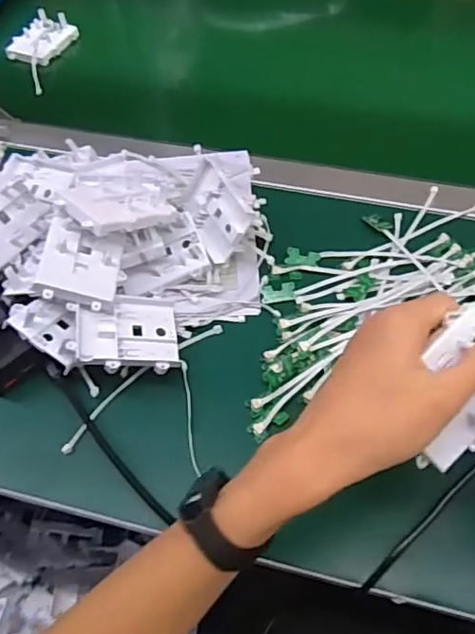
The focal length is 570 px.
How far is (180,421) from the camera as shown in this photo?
1.496 feet

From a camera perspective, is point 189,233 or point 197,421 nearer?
point 197,421

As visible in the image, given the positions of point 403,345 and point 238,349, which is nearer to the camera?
point 403,345

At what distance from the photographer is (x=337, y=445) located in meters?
0.29

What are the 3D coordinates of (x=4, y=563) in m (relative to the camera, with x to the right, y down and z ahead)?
(-0.289, 0.305, 0.756)

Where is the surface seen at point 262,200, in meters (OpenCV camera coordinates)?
(0.025, -0.118, 0.568)

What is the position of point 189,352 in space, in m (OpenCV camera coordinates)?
(-0.040, 0.029, 0.484)

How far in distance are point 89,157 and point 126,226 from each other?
18.6 cm

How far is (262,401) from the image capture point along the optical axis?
0.46 m

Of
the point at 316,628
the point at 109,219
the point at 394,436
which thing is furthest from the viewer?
the point at 316,628

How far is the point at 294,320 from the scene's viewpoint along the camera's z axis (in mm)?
489

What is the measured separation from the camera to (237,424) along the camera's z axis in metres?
0.45

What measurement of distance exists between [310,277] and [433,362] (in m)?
0.21

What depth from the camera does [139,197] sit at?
48.0 cm

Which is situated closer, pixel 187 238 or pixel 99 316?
pixel 99 316

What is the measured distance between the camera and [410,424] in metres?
0.28

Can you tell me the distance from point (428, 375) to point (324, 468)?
72mm

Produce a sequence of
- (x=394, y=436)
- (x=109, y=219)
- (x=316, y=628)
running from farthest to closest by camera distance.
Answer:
(x=316, y=628), (x=109, y=219), (x=394, y=436)

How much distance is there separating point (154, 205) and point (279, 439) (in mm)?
247

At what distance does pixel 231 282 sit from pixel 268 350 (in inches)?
3.12

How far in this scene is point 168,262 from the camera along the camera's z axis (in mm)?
508

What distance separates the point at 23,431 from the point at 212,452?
15.6 centimetres

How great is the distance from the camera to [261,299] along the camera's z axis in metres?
0.51
